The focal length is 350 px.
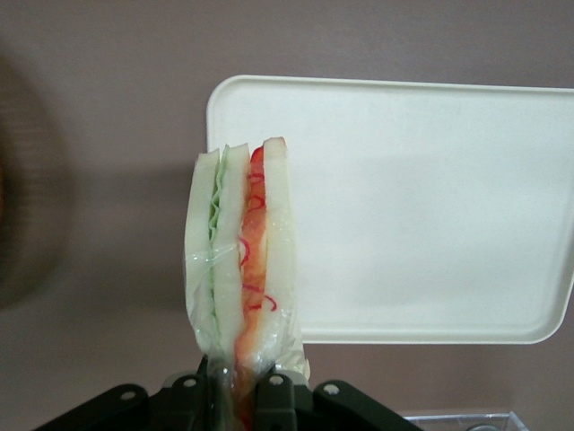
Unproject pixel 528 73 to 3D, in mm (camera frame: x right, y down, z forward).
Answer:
(217, -133, 314)

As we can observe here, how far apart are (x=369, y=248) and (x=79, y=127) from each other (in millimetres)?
299

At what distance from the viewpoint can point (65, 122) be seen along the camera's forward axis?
31.4 centimetres

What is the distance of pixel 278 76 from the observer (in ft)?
1.01

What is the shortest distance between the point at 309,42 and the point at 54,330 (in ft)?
1.28

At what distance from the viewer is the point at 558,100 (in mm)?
321

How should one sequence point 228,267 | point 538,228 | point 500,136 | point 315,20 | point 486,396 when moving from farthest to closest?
point 486,396, point 538,228, point 500,136, point 315,20, point 228,267

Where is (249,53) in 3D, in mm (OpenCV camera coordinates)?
(-35, -146, 304)

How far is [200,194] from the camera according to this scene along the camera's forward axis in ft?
0.53

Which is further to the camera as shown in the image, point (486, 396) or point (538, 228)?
point (486, 396)

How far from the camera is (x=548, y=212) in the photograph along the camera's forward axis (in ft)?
1.15

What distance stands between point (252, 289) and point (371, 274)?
0.833 ft

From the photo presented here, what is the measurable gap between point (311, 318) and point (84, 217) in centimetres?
25.1

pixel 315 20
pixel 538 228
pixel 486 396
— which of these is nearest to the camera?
pixel 315 20

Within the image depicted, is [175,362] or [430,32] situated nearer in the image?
[430,32]

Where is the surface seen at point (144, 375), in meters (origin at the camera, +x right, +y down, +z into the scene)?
(-0.162, 0.175, 0.388)

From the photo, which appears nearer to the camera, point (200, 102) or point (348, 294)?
point (200, 102)

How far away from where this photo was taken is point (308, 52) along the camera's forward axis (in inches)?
12.01

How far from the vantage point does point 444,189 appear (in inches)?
13.42

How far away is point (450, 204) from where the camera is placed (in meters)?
0.34

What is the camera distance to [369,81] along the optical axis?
0.31 meters

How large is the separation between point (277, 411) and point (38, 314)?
14.97 inches

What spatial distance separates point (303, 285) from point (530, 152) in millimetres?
257
